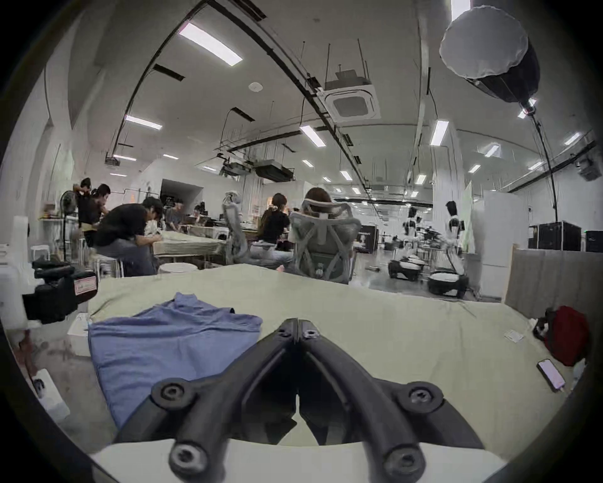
Prompt: I'd like to know which is nearer the camera: pixel (212, 122) or pixel (338, 102).
Response: The closer one is pixel (338, 102).

Prompt: Pixel (369, 219) is how far from the camera? A rough figure will do.
Response: Somewhere near 6.9 metres.

Prompt: What's the camera's distance to pixel (266, 177)? A rough figure will do.
Response: I'd say 7.3 metres.

Prompt: does pixel (314, 161) exceed 4 metres in distance from the camera
Response: Yes

Prompt: Would you say pixel (197, 114) lies more than 2 metres from where the camera is?
Response: Yes

Prompt: What's the straight distance from pixel (369, 219) over to pixel (314, 161)? A rough figure will do.
Response: 3.5 metres or so.

